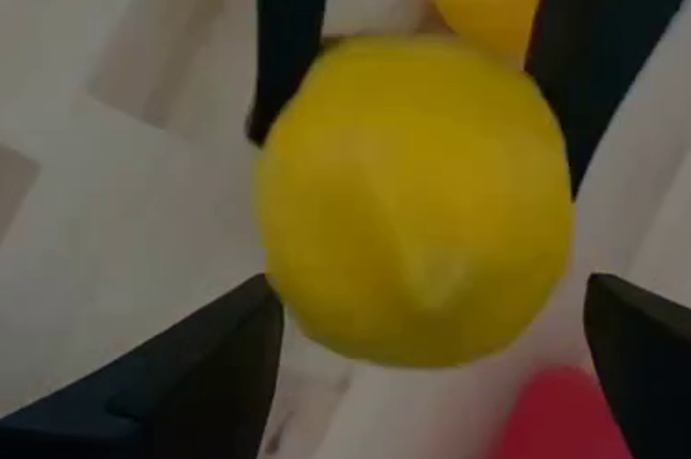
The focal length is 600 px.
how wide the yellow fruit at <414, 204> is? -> 4.7 cm
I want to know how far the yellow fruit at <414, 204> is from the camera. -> 7.9 cm
